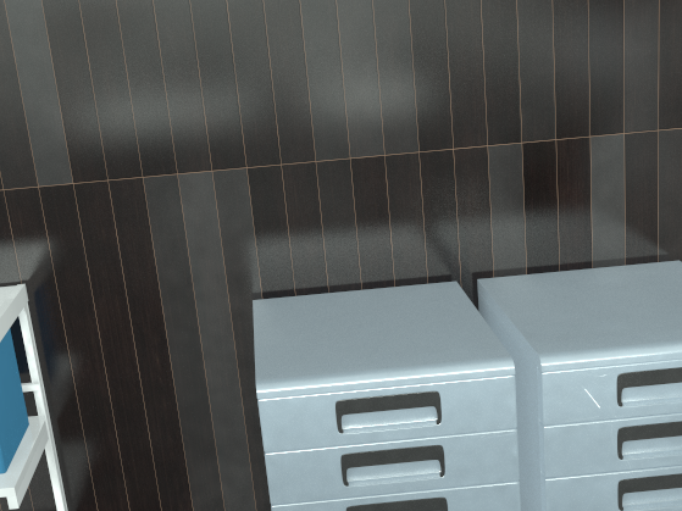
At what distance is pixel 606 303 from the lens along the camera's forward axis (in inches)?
88.2

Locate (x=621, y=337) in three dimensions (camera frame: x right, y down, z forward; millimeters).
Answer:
(521, 153, 2034)

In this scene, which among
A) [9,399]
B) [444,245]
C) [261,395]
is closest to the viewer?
[261,395]

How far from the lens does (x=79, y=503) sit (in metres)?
2.61

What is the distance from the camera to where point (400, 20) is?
2339 mm

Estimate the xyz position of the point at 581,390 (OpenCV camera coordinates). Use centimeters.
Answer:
(44, 25, 198)

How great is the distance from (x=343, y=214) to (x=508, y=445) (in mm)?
692

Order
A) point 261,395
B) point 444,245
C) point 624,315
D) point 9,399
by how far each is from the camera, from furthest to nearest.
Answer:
point 444,245, point 9,399, point 624,315, point 261,395

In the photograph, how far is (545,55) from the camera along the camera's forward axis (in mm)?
2385

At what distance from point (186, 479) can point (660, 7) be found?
154 centimetres

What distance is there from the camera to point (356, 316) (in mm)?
2273

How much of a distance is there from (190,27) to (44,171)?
17.7 inches

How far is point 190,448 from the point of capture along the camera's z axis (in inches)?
102

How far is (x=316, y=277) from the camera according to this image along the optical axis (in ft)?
8.13

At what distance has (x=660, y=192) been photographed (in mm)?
2493

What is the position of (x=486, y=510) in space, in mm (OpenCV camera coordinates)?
(274, 482, 2049)

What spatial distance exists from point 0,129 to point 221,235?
0.53 meters

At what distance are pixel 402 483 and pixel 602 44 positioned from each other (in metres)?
1.06

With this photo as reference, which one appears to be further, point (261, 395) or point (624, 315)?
point (624, 315)

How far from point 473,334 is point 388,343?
0.17 metres

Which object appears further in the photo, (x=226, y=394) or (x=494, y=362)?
(x=226, y=394)

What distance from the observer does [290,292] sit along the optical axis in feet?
8.15

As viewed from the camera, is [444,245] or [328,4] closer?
[328,4]
